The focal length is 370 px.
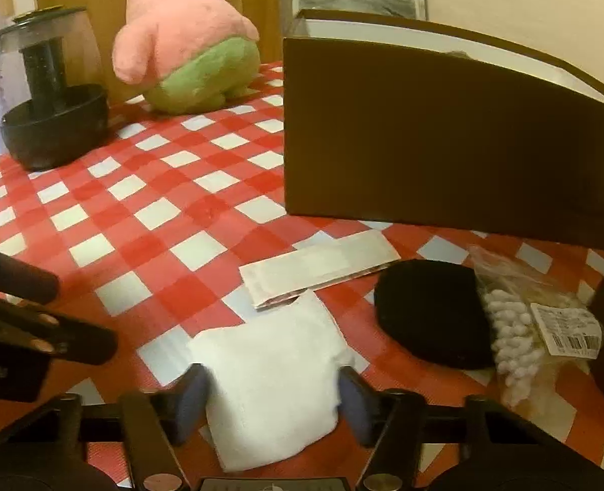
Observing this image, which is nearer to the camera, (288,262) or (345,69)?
(345,69)

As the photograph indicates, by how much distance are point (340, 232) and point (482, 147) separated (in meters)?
0.11

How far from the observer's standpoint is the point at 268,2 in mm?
522

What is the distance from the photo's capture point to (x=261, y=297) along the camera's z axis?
0.19m

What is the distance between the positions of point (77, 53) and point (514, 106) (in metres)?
0.37

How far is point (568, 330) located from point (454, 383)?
0.06 metres

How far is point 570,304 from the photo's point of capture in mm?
160

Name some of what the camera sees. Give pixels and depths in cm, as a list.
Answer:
- brown open box (448, 137): 20.5 cm
- black blender-like jar (52, 92): 29.2 cm
- white folded cloth (273, 380): 14.8 cm
- flat paper packet (318, 268): 20.6 cm

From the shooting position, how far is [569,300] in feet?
0.54

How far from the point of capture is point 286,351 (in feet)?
0.49

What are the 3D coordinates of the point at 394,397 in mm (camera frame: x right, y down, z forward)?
(26, 41, 95)

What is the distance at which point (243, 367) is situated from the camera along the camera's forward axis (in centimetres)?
14.5

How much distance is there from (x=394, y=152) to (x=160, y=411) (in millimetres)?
188

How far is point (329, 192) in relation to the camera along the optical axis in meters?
0.24

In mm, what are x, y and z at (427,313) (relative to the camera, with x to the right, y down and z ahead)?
(62, 32, 177)

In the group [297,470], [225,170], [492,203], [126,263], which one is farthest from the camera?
[225,170]

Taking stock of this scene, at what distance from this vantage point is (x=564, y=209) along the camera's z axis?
227 mm
